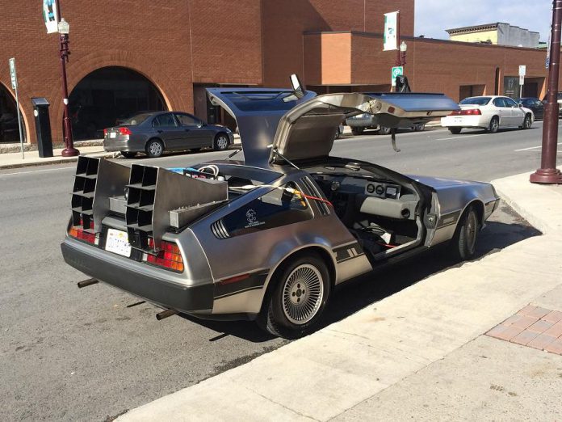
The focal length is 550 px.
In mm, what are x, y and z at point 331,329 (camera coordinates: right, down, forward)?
(374, 878, 4109)

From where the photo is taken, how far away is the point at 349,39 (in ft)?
103

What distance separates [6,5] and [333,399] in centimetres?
2083

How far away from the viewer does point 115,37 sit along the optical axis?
22.4 metres

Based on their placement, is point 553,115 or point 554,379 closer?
point 554,379

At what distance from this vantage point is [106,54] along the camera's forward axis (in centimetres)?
2220

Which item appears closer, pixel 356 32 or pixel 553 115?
pixel 553 115

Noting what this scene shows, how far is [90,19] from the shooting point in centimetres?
2162

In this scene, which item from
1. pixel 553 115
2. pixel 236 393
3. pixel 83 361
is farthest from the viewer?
pixel 553 115

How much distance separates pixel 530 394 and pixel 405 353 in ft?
2.63

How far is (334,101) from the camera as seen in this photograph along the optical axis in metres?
4.21

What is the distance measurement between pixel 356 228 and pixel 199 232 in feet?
7.39

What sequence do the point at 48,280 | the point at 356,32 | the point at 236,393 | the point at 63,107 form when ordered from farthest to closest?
the point at 356,32 → the point at 63,107 → the point at 48,280 → the point at 236,393

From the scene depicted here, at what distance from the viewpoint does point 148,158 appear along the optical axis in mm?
17734

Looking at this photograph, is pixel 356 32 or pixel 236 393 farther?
pixel 356 32

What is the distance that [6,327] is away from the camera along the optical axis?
4484 millimetres

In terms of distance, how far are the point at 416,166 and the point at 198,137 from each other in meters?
8.46

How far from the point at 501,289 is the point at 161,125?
49.4ft

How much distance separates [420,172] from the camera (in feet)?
41.6

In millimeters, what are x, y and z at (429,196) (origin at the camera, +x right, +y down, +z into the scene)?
(1453, -138, 5402)

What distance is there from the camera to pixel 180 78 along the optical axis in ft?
80.7

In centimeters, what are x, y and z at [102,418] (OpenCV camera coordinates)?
(-103, 120, 321)

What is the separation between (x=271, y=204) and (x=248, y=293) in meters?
0.72
